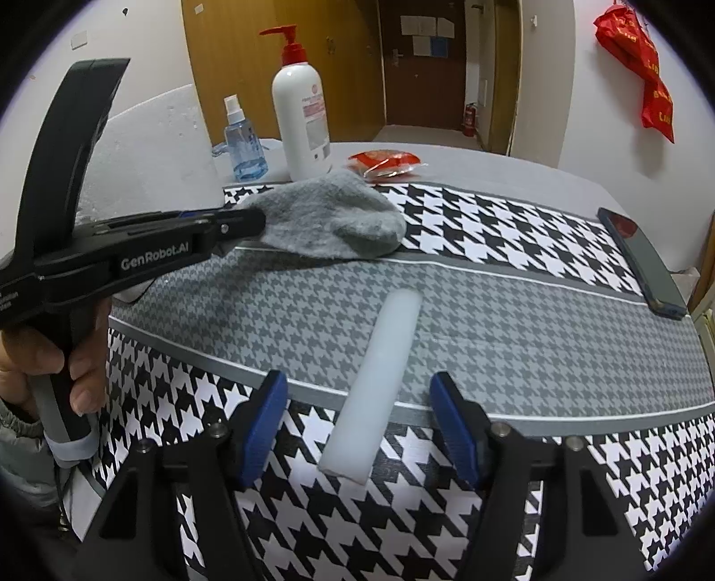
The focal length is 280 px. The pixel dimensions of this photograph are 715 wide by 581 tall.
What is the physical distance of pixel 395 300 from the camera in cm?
15.8

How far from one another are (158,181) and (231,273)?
12.6 cm

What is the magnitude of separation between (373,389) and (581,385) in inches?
5.04

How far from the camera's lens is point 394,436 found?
119 millimetres

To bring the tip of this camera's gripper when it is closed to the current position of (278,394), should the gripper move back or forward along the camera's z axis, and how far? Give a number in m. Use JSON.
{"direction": "back", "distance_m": 0.030}

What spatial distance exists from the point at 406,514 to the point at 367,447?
0.038m

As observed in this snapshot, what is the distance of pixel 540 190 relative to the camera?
0.887ft

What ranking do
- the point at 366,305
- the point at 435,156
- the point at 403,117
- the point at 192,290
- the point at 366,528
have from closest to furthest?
the point at 366,528, the point at 366,305, the point at 192,290, the point at 435,156, the point at 403,117

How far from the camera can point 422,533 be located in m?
0.086

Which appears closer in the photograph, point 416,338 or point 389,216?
point 416,338

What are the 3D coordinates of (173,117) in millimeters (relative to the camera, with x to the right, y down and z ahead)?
(-180, -182, 174)

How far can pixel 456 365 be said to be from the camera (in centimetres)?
14.0

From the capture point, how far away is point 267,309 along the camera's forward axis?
7.02 inches

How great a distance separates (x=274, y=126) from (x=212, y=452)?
1.530 m

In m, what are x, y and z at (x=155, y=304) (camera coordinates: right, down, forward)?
(-0.178, 0.000, 0.194)

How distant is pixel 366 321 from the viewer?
0.165m

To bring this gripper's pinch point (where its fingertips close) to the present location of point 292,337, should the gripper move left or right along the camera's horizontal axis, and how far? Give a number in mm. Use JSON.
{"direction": "left", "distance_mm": 41}

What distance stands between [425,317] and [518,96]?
6.572ft

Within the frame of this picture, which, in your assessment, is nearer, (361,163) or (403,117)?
(361,163)

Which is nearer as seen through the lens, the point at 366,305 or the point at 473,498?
the point at 473,498

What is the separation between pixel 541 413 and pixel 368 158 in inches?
11.88

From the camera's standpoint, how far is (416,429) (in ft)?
0.395

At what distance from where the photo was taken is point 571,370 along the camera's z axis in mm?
126

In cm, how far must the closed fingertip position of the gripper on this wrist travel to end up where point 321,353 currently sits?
3.4

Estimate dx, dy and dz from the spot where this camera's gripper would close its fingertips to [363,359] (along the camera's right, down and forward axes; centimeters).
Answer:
(0.1, -0.8, 1.2)

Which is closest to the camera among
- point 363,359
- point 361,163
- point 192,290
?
point 363,359

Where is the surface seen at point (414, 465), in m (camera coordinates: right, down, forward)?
(0.026, 0.074, 0.109)
